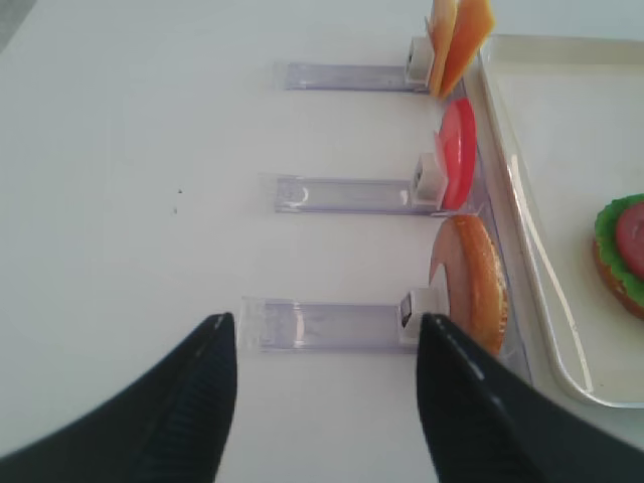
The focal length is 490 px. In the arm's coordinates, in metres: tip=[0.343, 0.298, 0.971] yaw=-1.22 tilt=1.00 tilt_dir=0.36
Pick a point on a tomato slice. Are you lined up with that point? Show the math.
Tomato slice: pixel (457, 135)
Spot straight below the gripper: (330, 473)
Gap right in the picture ≈ 0.090 m
Gap up in the picture ≈ 0.196 m
Picture right, in the arm's axes = (cos(yaw), sin(yaw)) = (cos(-1.22), sin(-1.22)) = (0.344, -0.939)
Picture up, in the arm's axes = (-sin(yaw), cos(yaw)) = (0.939, 0.344)
Move = gap right × picture right + gap up × picture up = 0.090 × (0.344, -0.939) + 0.196 × (0.939, 0.344) = (0.215, -0.017) m
Target = tip + move = (0.343, 0.298) + (0.215, -0.017) = (0.558, 0.281) m
Length of the move = √(0.215² + (-0.017)²) = 0.216 m
Lined up (within 0.02 m)? 0.216 ≥ 0.02, so no
